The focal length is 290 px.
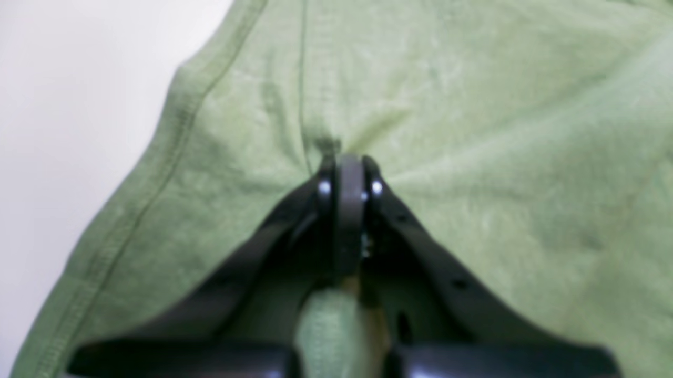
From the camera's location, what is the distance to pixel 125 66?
5.50 inches

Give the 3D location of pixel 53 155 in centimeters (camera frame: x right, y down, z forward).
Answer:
(-12.9, -1.6, 12.5)

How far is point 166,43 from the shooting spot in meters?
0.145

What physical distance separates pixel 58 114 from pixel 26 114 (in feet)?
0.047

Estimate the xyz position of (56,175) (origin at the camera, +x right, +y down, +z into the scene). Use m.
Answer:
(-0.125, -0.007, 0.123)

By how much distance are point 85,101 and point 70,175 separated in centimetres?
3.7

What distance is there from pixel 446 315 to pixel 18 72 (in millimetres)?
213

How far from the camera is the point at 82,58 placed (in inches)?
5.49

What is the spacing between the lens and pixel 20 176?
0.396 feet

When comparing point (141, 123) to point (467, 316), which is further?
point (141, 123)

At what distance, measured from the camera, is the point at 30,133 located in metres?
0.127

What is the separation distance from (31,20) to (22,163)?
0.082 metres

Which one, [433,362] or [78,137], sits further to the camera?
[78,137]

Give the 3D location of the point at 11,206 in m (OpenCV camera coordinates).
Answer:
(-0.139, 0.006, 0.117)

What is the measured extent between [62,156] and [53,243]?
0.127 feet

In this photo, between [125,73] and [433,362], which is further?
[125,73]

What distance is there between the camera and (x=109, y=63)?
0.458ft

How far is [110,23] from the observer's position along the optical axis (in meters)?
0.146

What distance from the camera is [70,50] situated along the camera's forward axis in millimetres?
140

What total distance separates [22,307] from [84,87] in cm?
9.9

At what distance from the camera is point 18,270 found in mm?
112
